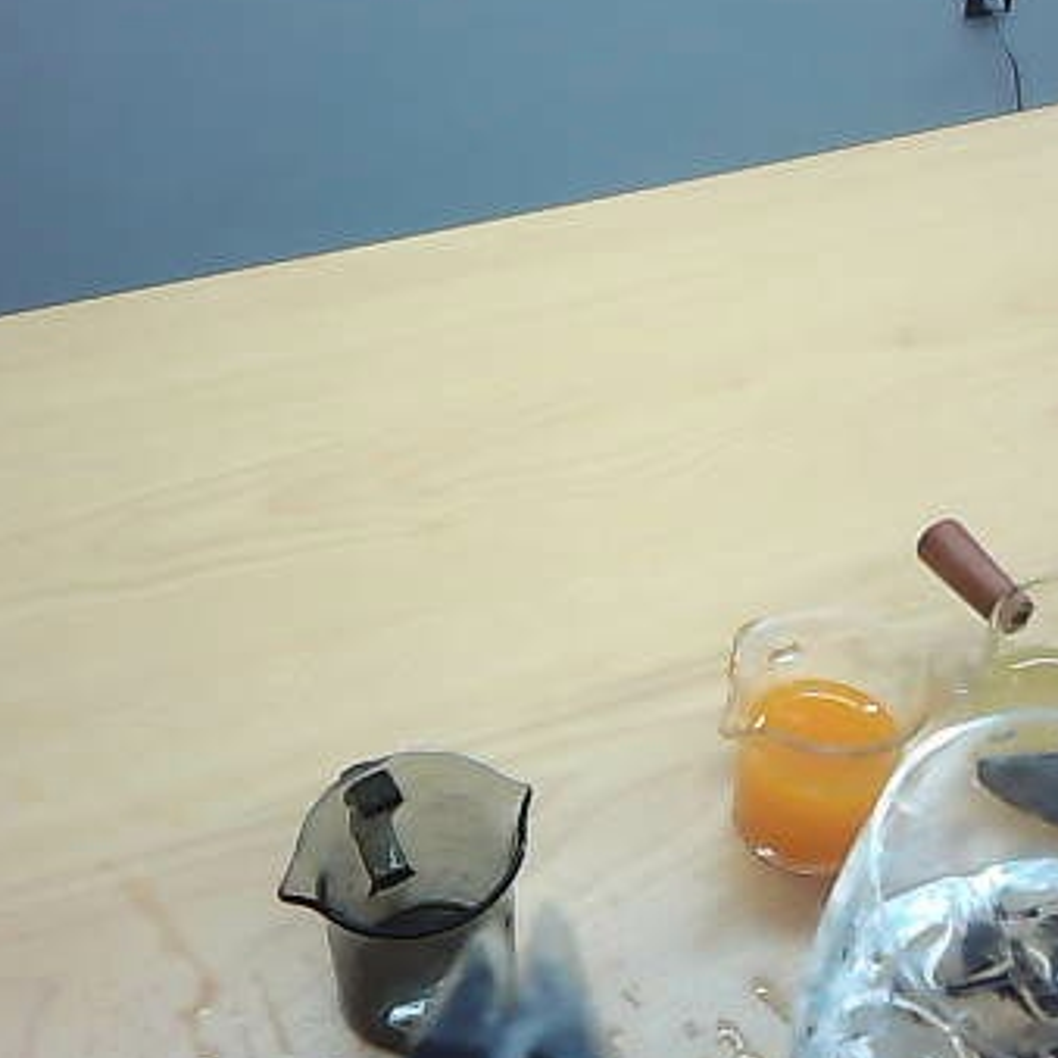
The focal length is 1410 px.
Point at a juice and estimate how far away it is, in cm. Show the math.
Position in the image: (816, 763)
Endpoints: (764, 855), (848, 687)
Apparent span = √((848 - 764)² + (855 - 687)²) = 188 px
Actual span ≈ 5.7 cm
Depth = focal length × actual span / apparent span = 1410 × 5.7 / 188 = 42.8 cm
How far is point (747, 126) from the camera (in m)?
2.19
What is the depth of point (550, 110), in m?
2.01
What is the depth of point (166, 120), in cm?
175.8
